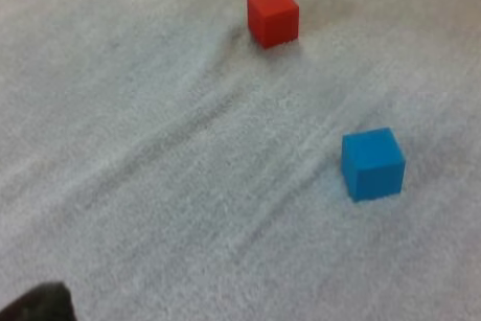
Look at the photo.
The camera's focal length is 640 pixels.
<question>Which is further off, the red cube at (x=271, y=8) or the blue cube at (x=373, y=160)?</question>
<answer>The red cube</answer>
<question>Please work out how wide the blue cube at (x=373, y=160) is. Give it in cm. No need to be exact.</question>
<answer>Roughly 5cm</answer>
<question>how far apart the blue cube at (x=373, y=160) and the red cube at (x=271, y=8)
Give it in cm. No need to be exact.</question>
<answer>Roughly 21cm</answer>
